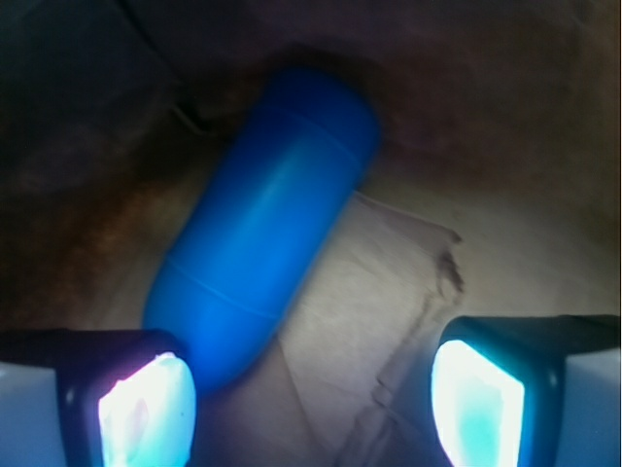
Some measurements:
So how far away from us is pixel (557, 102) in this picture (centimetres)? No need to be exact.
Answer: Estimated at 7 cm.
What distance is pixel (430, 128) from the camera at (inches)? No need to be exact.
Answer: Somewhere near 4 in.
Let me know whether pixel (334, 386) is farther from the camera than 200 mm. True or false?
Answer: false
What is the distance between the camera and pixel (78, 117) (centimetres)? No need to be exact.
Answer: Roughly 8 cm from the viewpoint.
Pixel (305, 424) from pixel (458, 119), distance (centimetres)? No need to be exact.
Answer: Roughly 9 cm in a straight line.
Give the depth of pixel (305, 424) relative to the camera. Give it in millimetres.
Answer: Somewhere near 86 mm.
